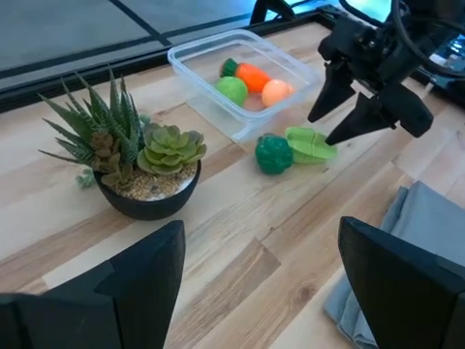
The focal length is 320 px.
Question: Which answer, right or left, is the true side of the gripper where the potted plant sits in the camera view?
Answer: left

Question: Sliding the green pepper at pixel (x=272, y=151) toward the potted plant? Push it left or right, as the camera sees it?
Answer: left

